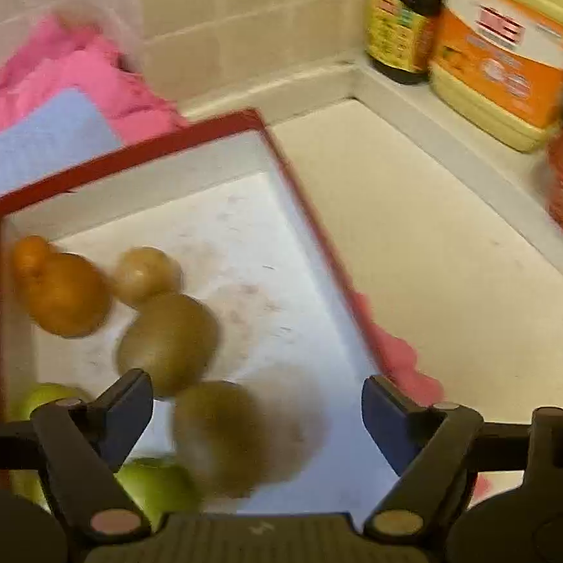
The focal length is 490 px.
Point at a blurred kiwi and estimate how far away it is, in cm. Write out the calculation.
Pixel: (231, 434)
Edges: (175, 448), (266, 432)
Size in pixels = √((266 - 175)² + (448 - 432)²) = 92 px
Physical size ≈ 4.9 cm
Depth = focal length × physical size / size in pixels = 490 × 4.9 / 92 = 26.1 cm
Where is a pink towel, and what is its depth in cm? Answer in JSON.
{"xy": [77, 66], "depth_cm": 45.9}
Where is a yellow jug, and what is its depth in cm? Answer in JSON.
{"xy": [515, 27], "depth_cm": 33.3}
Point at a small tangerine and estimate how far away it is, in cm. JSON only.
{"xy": [30, 253], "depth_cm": 33.2}
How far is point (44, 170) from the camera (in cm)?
43.3
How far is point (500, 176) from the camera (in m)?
0.407
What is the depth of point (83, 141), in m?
0.440
